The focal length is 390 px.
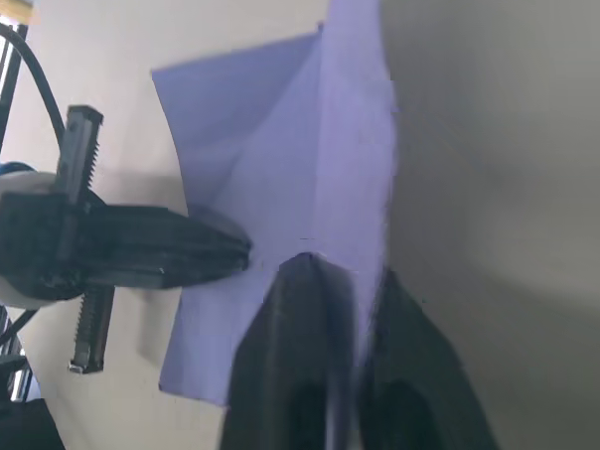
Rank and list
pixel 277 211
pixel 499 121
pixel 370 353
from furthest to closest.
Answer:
pixel 277 211, pixel 499 121, pixel 370 353

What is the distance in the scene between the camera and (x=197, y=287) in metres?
0.174

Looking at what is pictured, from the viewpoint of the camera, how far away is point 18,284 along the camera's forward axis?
6.18 inches

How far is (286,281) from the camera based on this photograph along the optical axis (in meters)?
0.077

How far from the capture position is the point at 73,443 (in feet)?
0.755

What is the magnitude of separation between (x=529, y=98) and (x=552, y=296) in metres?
0.045

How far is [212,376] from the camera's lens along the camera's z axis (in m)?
0.154

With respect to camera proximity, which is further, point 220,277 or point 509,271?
point 220,277

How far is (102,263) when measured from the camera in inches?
6.29

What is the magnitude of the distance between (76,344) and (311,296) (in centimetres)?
14.6

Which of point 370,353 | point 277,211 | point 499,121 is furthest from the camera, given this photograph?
point 277,211

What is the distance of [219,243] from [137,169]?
0.363 ft

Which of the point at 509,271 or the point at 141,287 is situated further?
the point at 141,287

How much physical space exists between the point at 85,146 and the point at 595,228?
0.182m

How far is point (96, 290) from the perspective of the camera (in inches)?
6.76

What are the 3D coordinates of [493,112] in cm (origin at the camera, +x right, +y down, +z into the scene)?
(4.7, -2.7, 9.4)

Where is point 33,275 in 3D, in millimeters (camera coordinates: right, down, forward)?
(-109, 21, 156)

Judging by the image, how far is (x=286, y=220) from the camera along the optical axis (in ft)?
0.454

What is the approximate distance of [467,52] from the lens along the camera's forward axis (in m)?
0.100

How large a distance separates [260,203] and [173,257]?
40 mm

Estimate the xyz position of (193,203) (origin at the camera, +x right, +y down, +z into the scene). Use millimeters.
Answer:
(-50, -10, 181)

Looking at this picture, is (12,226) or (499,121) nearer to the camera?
(499,121)

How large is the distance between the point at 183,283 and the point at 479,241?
10.9cm
